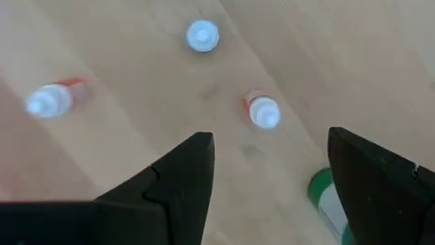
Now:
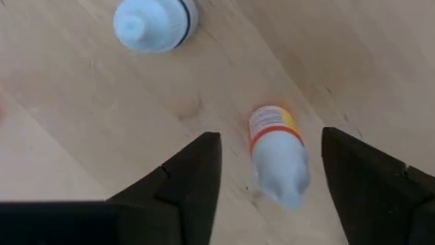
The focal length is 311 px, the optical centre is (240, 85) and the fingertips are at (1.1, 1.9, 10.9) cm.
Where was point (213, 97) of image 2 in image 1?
[224, 85]
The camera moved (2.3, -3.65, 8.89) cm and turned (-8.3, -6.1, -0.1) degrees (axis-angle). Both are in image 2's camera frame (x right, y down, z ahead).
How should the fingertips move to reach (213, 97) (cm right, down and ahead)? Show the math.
Same point in image 1: (224, 85)
Lens distortion: small
With the camera's turn undone = (224, 85) rotated by (8.3, 6.1, 0.1) degrees = (257, 40)
Parallax in y = 40 − 97 = -57 px
Pixels from centre = 40 − 85 = -45 px
Depth = (focal length × move down − pixels from centre × move ahead) ÷ parallax = (311 × (-3.65) − (-45) × 8.89) ÷ (-57) = (-1135.15 − (-400.05)) ÷ (-57) = -735.1 ÷ (-57) = 12.9 cm
Right of the camera = (x − centre x) × depth ÷ focal length = (213 − 240) × 12.9 ÷ 311 = -1.1 cm
Down from the camera = (y − centre y) × depth ÷ focal length = (97 − 85) × 12.9 ÷ 311 = 0.5 cm
From the fingertips = (right, down, depth) − fingertips = (-1.1, 0.5, 12.9) − (1.1, 1.9, 10.9) = (-2.2, -1.4, 2.0) cm
If I closed now, would that point be between the fingertips? no
